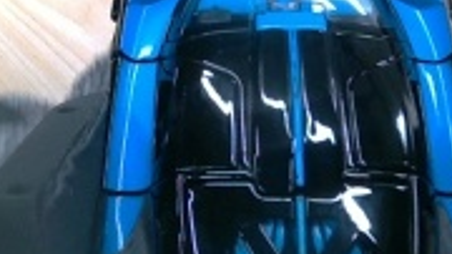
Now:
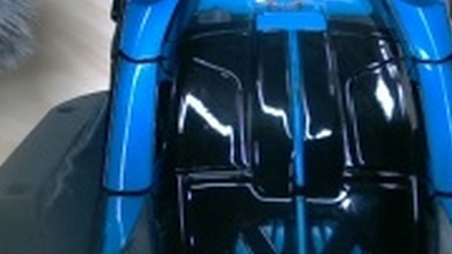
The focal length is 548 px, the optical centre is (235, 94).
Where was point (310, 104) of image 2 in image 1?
moved
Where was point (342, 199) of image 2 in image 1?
moved
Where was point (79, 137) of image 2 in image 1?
on the gripper
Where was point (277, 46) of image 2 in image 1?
moved
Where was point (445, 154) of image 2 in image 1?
moved
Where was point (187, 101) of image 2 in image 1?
moved
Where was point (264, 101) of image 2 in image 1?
moved
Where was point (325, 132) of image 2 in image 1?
moved
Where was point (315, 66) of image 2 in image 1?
moved
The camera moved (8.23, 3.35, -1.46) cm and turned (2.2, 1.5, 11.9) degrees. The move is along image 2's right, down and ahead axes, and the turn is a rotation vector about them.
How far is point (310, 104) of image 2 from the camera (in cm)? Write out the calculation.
Match in image 1: it moved, so can't triangulate
Depth ≈ 7.8 cm
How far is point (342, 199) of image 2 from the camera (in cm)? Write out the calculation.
Match in image 1: it moved, so can't triangulate
Depth ≈ 7.6 cm
